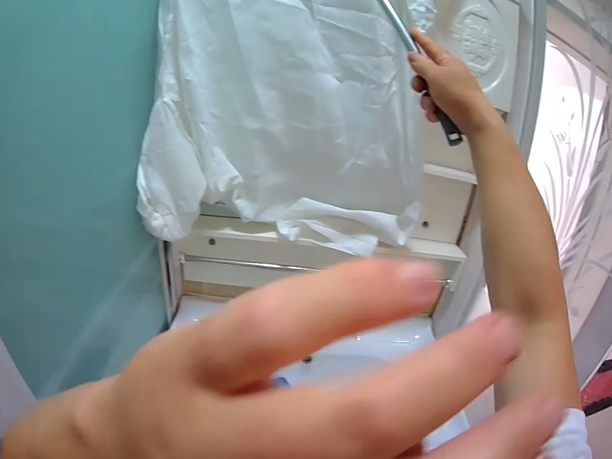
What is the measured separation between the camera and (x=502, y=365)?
61 millimetres

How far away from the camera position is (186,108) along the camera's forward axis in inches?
23.85

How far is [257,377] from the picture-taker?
5.9cm

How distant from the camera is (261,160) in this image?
694 mm

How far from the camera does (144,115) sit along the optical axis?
0.560 m

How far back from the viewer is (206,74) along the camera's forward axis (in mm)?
620

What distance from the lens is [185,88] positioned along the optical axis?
1.921 feet

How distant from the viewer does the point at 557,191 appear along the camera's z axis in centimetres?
56.5

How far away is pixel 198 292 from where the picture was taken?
0.959 meters
